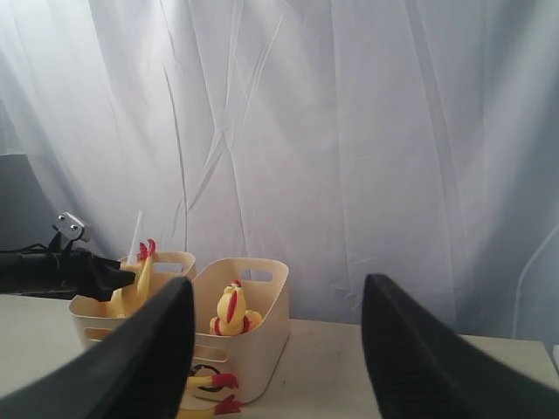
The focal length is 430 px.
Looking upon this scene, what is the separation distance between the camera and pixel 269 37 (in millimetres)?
864

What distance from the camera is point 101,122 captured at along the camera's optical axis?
3.484ft

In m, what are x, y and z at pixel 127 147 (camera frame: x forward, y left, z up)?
(1.062, 0.371, 0.105)

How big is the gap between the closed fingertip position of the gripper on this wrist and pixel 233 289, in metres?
0.468

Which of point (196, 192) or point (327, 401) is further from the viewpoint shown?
point (196, 192)

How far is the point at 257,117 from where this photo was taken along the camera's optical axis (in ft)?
3.039

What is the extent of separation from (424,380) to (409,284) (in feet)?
3.105

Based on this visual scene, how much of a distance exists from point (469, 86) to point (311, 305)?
610mm

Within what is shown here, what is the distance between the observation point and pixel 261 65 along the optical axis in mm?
888

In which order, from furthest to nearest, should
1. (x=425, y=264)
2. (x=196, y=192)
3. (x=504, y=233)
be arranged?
(x=196, y=192)
(x=425, y=264)
(x=504, y=233)

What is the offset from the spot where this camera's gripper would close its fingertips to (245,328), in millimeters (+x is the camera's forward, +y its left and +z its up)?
(561, 50, -186)

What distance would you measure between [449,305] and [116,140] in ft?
2.852

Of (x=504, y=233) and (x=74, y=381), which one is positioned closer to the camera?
(x=74, y=381)

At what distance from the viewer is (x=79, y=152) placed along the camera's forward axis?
3.716 feet

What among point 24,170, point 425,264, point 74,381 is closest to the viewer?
point 74,381

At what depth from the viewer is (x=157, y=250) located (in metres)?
1.153

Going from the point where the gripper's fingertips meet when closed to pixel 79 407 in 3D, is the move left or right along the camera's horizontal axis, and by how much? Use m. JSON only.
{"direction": "left", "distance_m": 0.027}

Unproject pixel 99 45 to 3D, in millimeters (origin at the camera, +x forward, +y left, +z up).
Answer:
(993, 409, 331)

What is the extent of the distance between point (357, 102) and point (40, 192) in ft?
3.202

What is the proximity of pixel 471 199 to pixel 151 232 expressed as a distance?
2.544 ft

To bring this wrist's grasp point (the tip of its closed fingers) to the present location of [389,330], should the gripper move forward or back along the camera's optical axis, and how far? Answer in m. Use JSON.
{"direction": "back", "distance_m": 0.024}

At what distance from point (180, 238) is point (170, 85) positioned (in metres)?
0.389

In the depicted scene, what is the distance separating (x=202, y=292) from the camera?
863 millimetres

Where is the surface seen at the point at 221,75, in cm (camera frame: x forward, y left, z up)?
(91.9, 12.1, 24.6)

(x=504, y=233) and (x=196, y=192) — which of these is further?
(x=196, y=192)

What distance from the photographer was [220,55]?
905 millimetres

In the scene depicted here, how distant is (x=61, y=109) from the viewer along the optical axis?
3.607 feet
